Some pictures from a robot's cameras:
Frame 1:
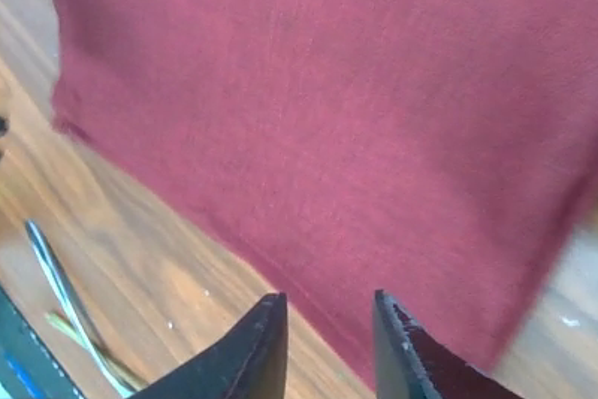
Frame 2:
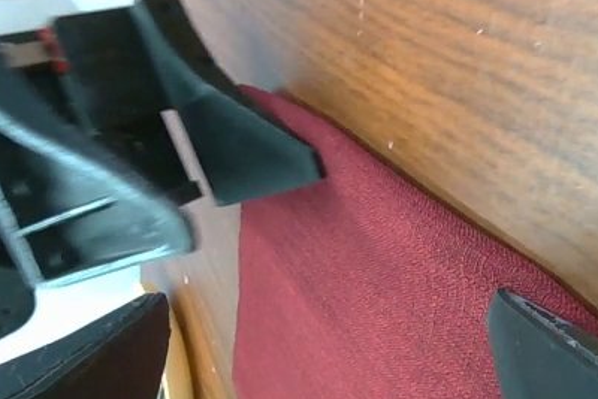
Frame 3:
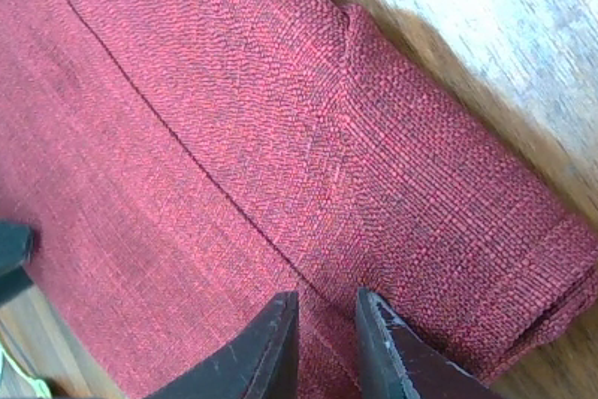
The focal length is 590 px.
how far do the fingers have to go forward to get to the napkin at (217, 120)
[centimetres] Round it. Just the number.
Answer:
4
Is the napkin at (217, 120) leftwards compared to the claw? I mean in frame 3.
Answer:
yes
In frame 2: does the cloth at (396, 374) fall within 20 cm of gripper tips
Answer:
yes
